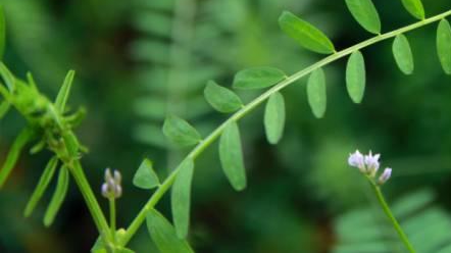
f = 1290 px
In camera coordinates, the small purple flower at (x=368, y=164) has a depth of 18.8 cm.
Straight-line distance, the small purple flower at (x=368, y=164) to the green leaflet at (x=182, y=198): 2.8 cm.
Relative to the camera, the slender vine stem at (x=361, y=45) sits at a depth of 18.9 cm.
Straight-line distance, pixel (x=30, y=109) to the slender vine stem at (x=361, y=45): 4.8 cm.
